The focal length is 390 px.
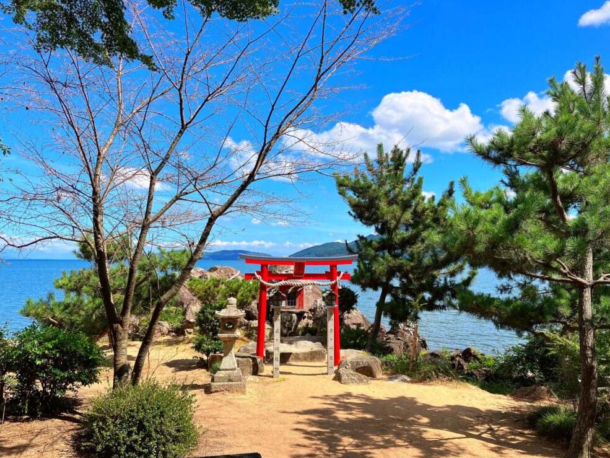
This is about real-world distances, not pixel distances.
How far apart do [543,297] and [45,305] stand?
8698mm

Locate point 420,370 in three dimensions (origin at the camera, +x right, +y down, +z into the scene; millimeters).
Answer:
(2466, 3021, 8236)

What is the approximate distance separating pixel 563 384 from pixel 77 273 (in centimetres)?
950

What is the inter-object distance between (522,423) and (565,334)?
5.52ft

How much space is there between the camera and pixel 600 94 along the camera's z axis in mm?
4369

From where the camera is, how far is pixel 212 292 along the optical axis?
14417 millimetres

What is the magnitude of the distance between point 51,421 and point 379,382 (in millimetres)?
5440

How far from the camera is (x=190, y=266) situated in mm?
4218

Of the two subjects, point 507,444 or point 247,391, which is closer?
point 507,444

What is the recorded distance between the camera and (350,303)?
41.4 feet

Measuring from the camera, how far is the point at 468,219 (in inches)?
146

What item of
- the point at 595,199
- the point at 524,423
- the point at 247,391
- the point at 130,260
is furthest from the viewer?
the point at 247,391

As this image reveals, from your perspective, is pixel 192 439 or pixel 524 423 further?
pixel 524 423

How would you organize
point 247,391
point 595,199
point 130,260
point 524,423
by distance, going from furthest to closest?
point 247,391 > point 524,423 > point 130,260 > point 595,199

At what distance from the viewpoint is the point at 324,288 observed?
1969cm

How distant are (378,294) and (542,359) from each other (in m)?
33.7

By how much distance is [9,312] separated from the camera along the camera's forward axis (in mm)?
13043

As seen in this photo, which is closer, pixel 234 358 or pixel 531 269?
pixel 531 269

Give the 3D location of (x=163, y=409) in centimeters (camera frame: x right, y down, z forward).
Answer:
(-141, 180, 387)

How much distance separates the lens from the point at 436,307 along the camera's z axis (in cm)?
1108

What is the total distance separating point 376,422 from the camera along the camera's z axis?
5.34 metres

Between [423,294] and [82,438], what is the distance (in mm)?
8815

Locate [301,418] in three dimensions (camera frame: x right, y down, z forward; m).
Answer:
(-0.05, 2.67, 5.47)
